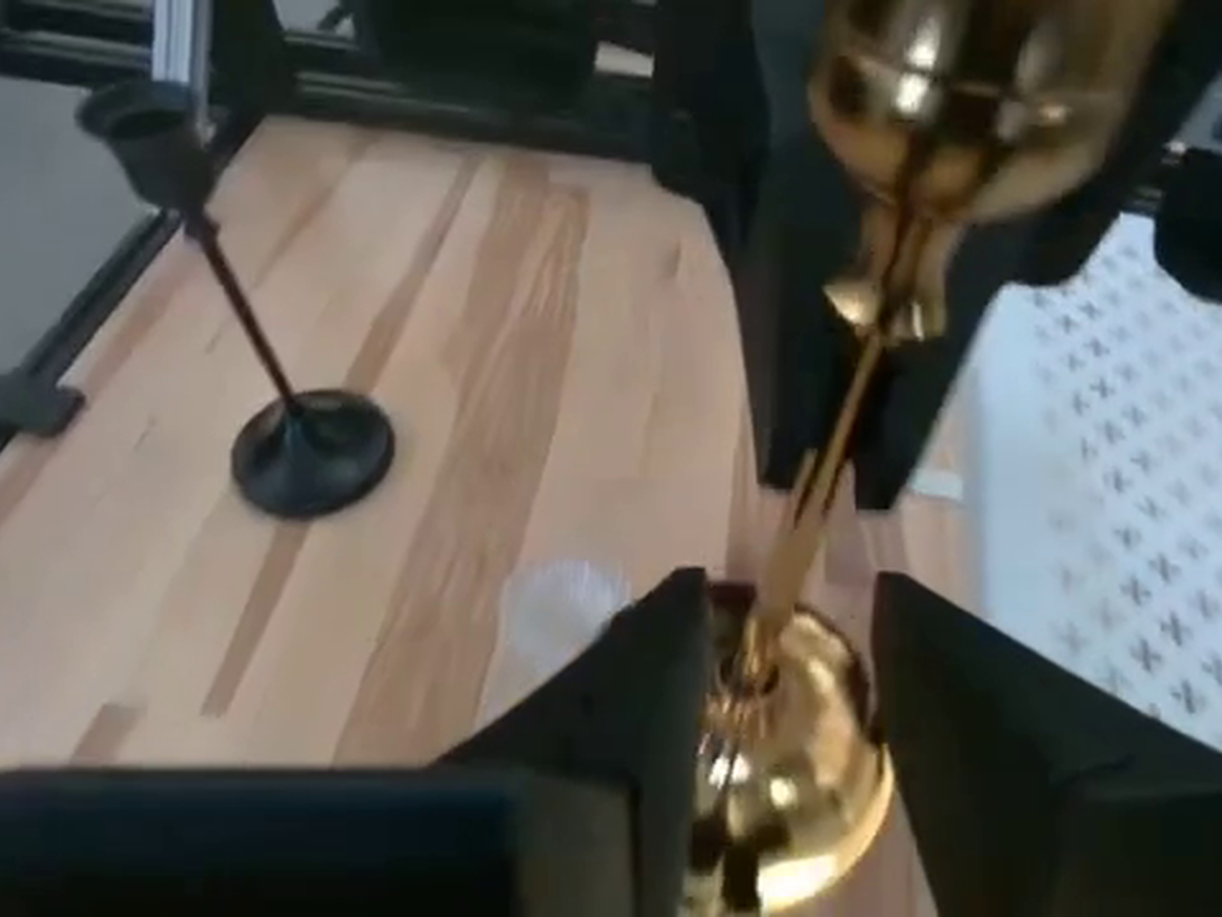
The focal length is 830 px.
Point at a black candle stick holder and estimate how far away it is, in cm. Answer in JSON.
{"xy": [314, 449], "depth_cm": 35.5}
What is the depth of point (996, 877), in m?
0.068
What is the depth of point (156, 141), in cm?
24.1
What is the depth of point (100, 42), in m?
0.528
